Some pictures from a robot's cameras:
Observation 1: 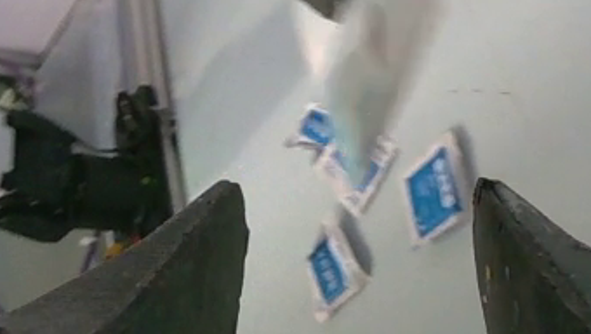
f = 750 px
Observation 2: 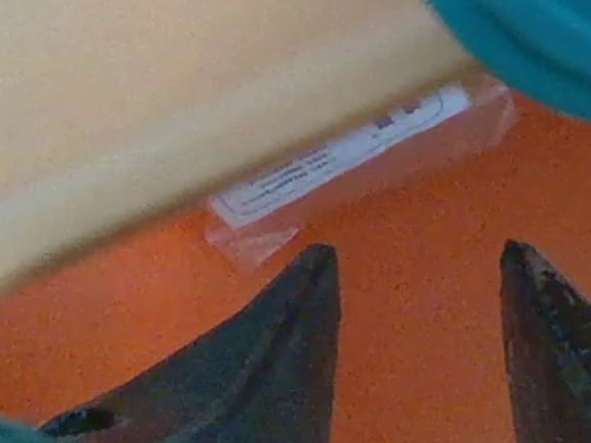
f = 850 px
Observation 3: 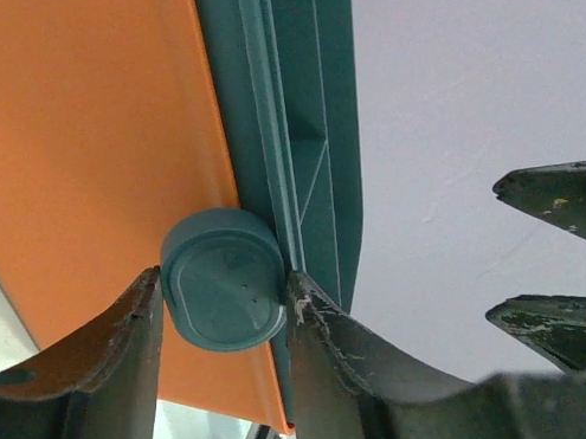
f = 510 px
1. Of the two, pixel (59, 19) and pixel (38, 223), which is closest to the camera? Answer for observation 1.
pixel (38, 223)
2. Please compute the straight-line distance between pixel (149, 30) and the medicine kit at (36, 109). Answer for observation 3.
1.9 in
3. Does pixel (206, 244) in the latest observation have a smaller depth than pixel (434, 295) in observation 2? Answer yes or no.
yes
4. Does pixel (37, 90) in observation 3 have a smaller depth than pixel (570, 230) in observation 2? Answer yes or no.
yes
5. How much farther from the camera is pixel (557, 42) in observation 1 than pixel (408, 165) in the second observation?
4.5 in
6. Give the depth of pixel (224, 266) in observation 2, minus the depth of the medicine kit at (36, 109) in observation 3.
3.9 in
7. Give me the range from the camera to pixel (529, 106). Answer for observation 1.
14.1 in
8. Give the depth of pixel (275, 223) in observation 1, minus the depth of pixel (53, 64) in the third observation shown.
15.5 in
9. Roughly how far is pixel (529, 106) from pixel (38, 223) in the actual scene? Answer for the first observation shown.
15.4 in
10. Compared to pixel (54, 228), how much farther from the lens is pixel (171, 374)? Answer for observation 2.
0.9 in
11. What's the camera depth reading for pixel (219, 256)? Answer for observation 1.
4.6 in
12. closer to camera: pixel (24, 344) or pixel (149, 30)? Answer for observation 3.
pixel (149, 30)
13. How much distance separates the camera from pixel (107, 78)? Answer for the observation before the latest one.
2.9 in
